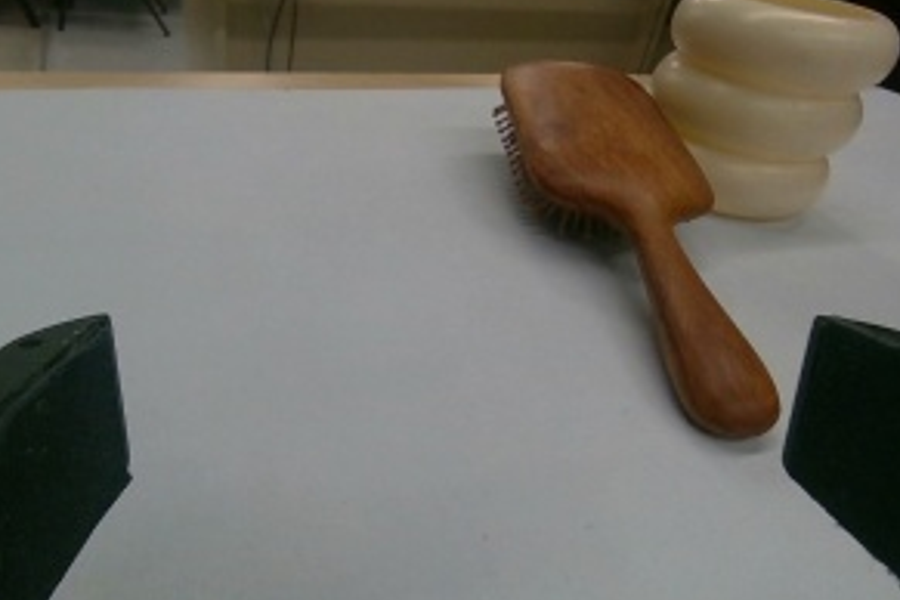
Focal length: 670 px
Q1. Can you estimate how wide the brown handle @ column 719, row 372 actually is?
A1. 0.026 m

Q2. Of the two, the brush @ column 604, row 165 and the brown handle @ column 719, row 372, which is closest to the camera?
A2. the brown handle

